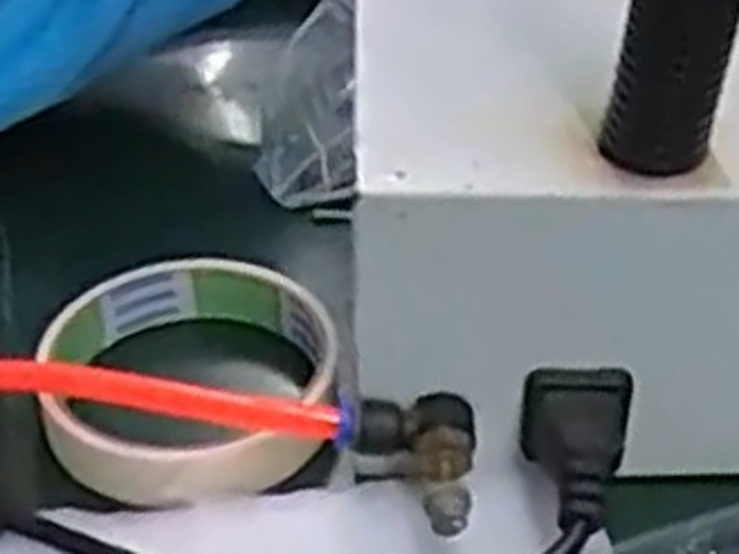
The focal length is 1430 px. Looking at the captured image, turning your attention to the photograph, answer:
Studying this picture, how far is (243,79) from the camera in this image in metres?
0.584

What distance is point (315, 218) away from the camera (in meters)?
0.511

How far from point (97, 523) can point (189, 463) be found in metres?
0.029

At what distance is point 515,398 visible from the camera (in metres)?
0.392

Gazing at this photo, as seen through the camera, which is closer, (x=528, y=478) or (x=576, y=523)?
(x=576, y=523)

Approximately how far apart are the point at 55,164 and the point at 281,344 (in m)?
0.186

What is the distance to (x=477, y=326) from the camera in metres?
0.376

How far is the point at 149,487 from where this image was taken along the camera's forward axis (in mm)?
398

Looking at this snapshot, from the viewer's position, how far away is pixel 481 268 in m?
0.362

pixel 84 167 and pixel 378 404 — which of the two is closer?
pixel 378 404

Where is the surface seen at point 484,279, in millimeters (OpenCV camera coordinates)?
(29, 1, 365)

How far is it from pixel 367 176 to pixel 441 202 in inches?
0.83

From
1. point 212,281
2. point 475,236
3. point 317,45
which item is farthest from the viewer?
point 317,45

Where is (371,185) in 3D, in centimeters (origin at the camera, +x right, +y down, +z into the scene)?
(0.1, -2.3, 35.2)

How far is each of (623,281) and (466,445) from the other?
0.060 metres

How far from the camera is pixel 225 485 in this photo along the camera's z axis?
0.400 meters

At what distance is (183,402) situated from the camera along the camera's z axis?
0.391 metres

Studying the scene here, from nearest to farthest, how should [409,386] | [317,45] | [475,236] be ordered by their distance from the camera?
[475,236] < [409,386] < [317,45]

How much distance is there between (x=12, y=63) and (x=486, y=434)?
0.220m

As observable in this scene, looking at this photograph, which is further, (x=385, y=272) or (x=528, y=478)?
(x=528, y=478)

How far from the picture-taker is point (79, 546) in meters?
0.382

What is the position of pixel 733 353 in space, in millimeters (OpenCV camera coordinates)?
(99, 21, 381)

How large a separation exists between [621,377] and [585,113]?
0.241 ft
